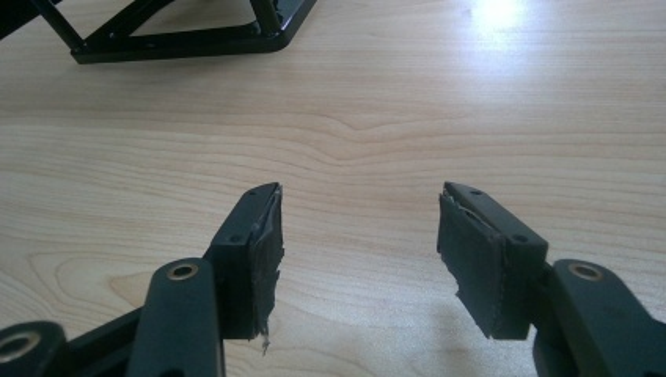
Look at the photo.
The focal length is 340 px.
> Please determine how far apart the spot at pixel <426, 231> and the spot at pixel <548, 183> are. Measure in centimetres. Just the number.
6.2
> Checking: how far is the spot at pixel <139, 281> from my camera right now (centimetres)? Just the number.
17.4
> Give me the depth of the spot at pixel <184, 25>. Measure in centimetres. Just the number.
37.3
> Estimate the camera's range to the spot at pixel <426, 231>. Measure in centimetres. Just the number.
15.7
> What distance is the spot at pixel <548, 183> from the camera at (centimetres)? Just the number.
15.8
> What depth would a depth sensor at the camera report for the spot at pixel <289, 264> (centimetres)? Just the number.
16.2
